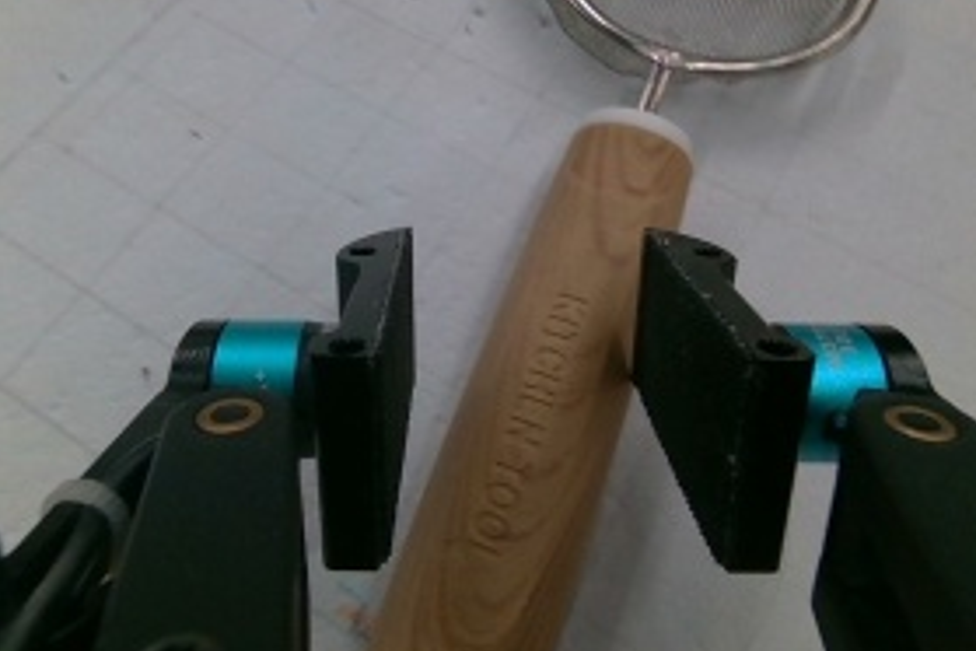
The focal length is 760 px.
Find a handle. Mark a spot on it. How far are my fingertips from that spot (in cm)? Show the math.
Where the fingertips would meet: at (519, 306), depth ≈ 11.4 cm
Handle: at (477, 600), depth ≈ 10.0 cm
Forward = object depth − fingertip depth = 10.0 − 11.4 = -1.4 cm
Right of the fingertips ≈ -0.7 cm
Down from the fingertips ≈ 3.8 cm
Distance = √(forward² + right² + down²) = √((-1.4)² + (-0.7)² + 3.8²) = 4.1 cm
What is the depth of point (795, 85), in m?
0.157
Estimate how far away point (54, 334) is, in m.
0.128
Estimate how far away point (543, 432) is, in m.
0.110
